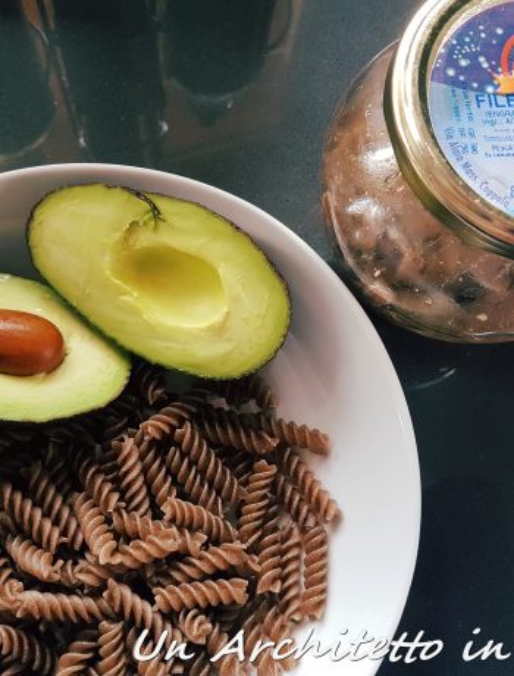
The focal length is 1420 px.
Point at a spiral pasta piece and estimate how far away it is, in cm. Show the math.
Location: (291, 573)
Edges: (291, 523), (291, 619)
Size in pixels = 619 − 523 = 96 px
Real size ≈ 3.6 cm
Depth = focal length × real size ÷ size in pixels = 1420 × 3.6 ÷ 96 = 53.2 cm
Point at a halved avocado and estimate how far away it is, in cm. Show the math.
Location: (163, 278)
Edges: (34, 213), (281, 340)
Size in pixels = √((281 − 34)² + (340 − 213)²) = 278 px
Real size ≈ 9.9 cm
Depth = focal length × real size ÷ size in pixels = 1420 × 9.9 ÷ 278 = 50.6 cm
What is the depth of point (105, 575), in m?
0.519
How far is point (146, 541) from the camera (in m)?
0.516
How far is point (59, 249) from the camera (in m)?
0.505
